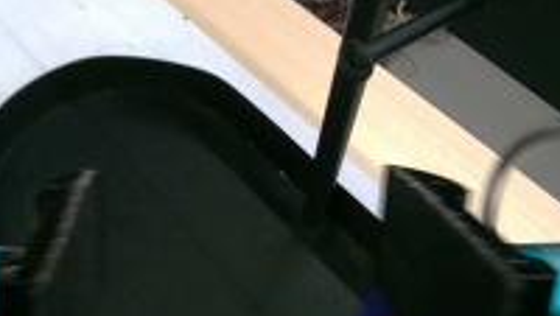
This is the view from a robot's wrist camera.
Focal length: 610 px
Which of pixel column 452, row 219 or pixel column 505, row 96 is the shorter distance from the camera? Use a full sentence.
Comparing how far pixel column 452, row 219 and pixel column 505, row 96 are from the camera, the nearer is pixel column 452, row 219.
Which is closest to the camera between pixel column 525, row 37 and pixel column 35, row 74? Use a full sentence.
Of pixel column 525, row 37 and pixel column 35, row 74, the lower depth value goes to pixel column 525, row 37.
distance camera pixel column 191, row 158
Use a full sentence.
Pixel column 191, row 158 is at a depth of 33.0cm.
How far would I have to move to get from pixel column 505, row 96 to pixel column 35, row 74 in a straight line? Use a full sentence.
As the crow flies, pixel column 505, row 96 to pixel column 35, row 74 is 125.5cm.
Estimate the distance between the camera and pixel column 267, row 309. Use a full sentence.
The z-distance from the camera to pixel column 267, row 309 is 28.7cm.
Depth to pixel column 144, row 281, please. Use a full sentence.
The picture puts pixel column 144, row 281 at a depth of 28.6cm.
